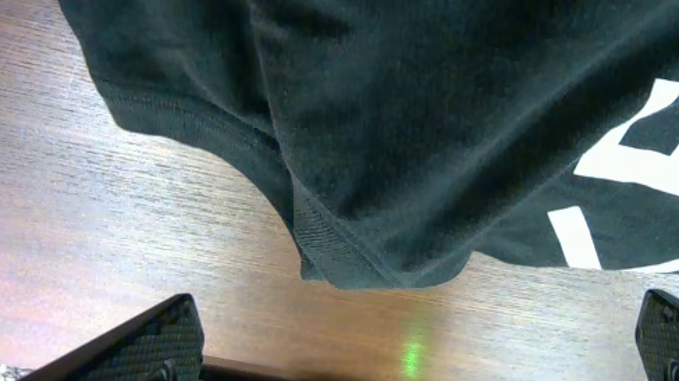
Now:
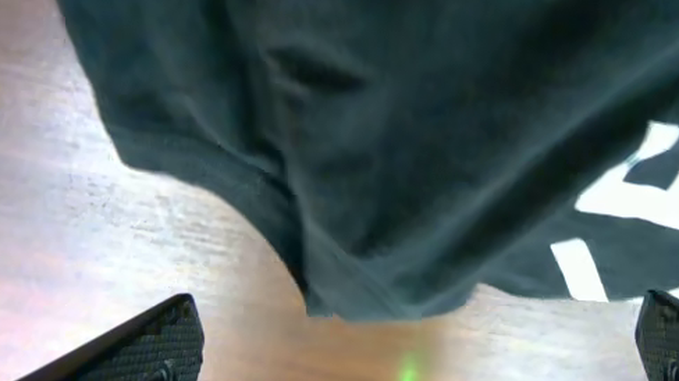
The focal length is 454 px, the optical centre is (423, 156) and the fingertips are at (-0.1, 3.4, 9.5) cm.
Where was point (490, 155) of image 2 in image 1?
[486, 111]
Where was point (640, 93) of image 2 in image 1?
[646, 45]
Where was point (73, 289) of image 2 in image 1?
[75, 259]
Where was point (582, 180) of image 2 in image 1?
[583, 140]
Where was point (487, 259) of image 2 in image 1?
[482, 225]
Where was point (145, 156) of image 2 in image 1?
[139, 117]
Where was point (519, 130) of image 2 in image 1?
[517, 84]
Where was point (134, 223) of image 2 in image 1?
[134, 192]
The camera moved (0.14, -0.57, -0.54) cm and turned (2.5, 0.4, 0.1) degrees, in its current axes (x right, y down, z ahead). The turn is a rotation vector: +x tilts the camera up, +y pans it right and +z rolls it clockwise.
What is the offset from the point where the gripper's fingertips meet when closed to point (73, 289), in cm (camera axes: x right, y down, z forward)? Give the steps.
In image 1: (75, 259)
Lens distortion: small
With the camera's turn undone = (75, 259) rotated by (-2.5, -0.4, -0.1) degrees = (66, 281)
Parallax in y = 281 - 289 = -8 px, too small to triangulate
Depth: about 24.2 cm
Right of the camera: about -19.0 cm
Down from the camera: about 7.2 cm
From the fingertips = (right, down, depth) - fingertips = (-19.0, 7.2, 24.2) - (-0.1, 3.4, 9.5) = (-18.9, 3.8, 14.7) cm
Is that point where the fingertips would close? no
